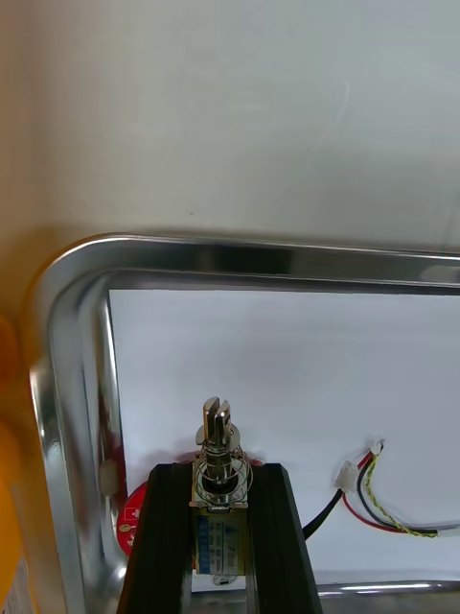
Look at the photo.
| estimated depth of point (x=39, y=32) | 5 inches |
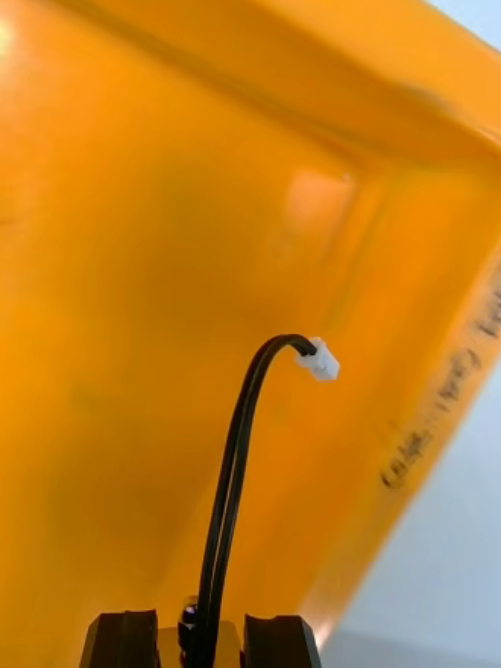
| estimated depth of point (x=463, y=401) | 6 inches |
